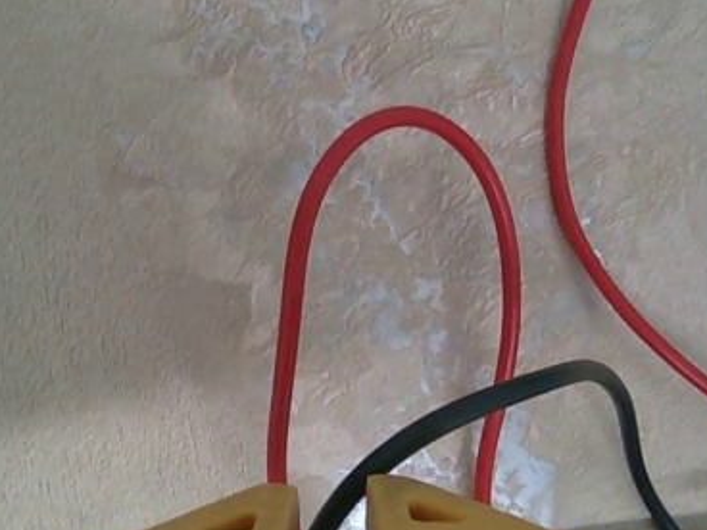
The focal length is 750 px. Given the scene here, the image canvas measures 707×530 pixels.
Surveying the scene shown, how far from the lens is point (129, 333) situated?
0.441 ft

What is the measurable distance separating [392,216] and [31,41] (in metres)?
0.073

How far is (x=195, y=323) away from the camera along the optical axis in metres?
0.137

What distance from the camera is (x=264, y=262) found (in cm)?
13.9

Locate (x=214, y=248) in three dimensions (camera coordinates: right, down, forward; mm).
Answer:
(-26, -3, 137)

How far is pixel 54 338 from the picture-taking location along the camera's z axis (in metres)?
0.132

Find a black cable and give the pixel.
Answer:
[483, 404]

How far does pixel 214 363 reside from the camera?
13.8 cm

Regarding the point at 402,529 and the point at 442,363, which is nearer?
the point at 402,529

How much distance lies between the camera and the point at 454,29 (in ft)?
0.478

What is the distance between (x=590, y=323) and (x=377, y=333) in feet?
0.146

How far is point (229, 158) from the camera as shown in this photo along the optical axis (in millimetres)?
137

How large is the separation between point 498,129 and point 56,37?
0.085m

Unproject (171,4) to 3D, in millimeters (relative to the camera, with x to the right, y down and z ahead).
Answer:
(-33, -48, 134)

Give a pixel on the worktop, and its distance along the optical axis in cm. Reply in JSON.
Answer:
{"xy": [4, 264], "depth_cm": 12.9}

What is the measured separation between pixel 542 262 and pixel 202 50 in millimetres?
78

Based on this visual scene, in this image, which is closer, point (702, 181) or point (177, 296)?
point (177, 296)

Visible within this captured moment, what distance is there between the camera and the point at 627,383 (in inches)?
6.16

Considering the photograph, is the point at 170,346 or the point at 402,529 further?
the point at 170,346
